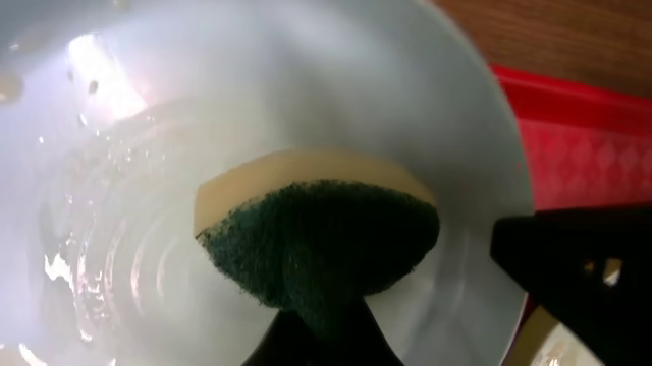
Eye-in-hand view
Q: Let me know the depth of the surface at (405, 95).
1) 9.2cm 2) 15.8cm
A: 1
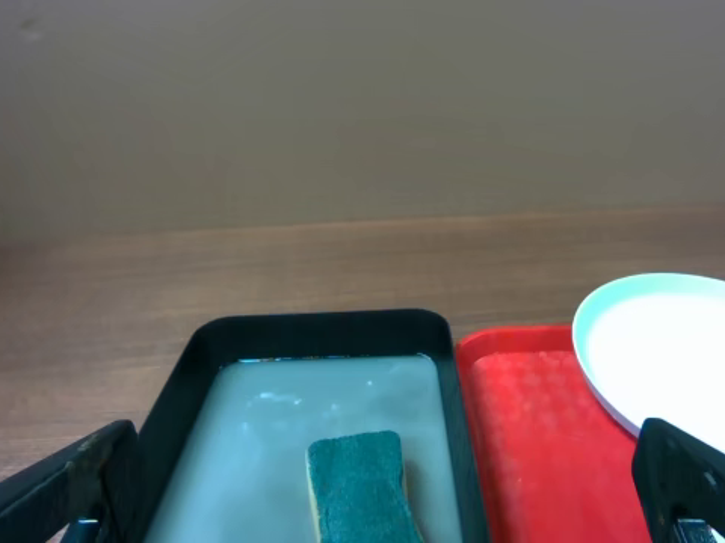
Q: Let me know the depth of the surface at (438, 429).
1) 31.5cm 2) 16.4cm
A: 1
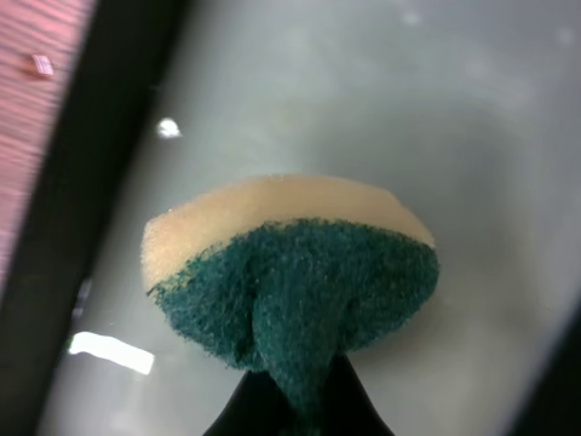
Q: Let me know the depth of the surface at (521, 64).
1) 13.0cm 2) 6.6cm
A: 1
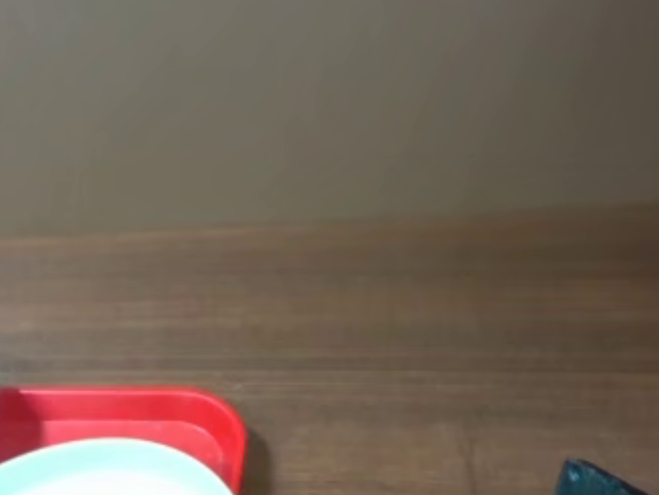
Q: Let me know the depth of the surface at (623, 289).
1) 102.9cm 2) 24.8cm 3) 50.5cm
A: 3
